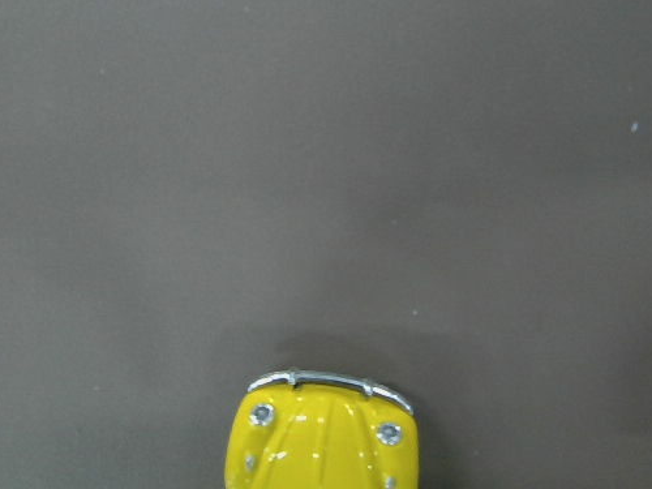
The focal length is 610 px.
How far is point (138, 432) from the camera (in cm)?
17.2
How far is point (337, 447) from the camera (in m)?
0.146
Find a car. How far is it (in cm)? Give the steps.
Pixel: (309, 429)
Edges: (232, 429), (416, 429)
Apparent size = 416 − 232 = 184 px
Real size ≈ 4.6 cm
Depth = focal length × real size ÷ apparent size = 610 × 4.6 ÷ 184 = 15.2 cm
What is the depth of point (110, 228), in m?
0.168
